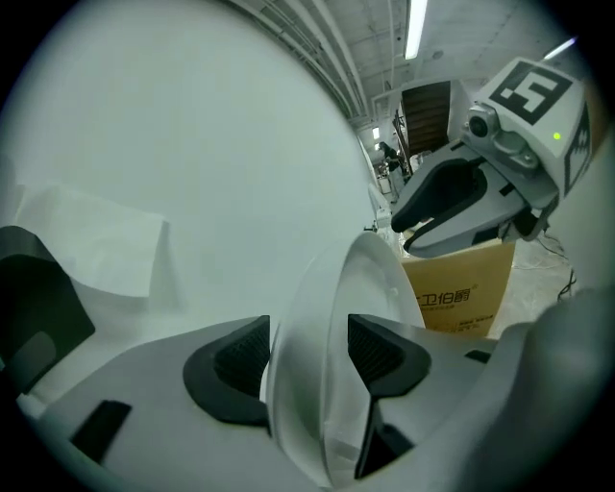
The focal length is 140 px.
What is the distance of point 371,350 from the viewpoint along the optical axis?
0.06 meters

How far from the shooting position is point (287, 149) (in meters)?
0.42

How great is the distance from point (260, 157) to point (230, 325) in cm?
36.5

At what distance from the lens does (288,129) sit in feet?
1.47

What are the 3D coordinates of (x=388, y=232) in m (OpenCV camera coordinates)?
(0.537, -0.086, 0.903)

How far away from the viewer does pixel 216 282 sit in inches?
7.61

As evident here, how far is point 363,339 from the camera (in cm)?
6.6

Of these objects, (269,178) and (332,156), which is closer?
(269,178)

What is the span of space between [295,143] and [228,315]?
55.6 cm

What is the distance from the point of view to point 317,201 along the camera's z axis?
52.0 centimetres

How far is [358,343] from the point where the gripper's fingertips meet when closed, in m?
0.04

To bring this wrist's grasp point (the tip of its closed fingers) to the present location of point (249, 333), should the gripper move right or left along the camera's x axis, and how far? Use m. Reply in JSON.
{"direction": "left", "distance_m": 0.037}

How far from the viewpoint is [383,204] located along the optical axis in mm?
1849

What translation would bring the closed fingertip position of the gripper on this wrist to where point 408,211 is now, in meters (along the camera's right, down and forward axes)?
(0.089, -0.085, 0.014)

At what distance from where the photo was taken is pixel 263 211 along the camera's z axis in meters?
0.30

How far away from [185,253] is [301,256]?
0.857 feet

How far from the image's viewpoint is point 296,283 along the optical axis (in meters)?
0.34

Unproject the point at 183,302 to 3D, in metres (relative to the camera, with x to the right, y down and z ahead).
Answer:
(-0.164, 0.075, 0.148)

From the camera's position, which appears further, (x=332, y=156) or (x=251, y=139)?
(x=332, y=156)

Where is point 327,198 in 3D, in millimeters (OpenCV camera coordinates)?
(79, -200, 605)

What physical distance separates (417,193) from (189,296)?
0.29 meters

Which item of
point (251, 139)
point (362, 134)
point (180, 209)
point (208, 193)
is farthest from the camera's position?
point (362, 134)

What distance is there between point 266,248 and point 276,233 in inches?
1.85

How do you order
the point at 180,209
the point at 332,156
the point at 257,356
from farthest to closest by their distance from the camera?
the point at 332,156, the point at 180,209, the point at 257,356

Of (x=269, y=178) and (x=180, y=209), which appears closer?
(x=180, y=209)

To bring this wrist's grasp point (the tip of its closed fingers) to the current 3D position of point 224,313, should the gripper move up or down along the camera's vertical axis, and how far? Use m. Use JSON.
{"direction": "down", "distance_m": 0.052}

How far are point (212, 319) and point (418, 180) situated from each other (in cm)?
31.1
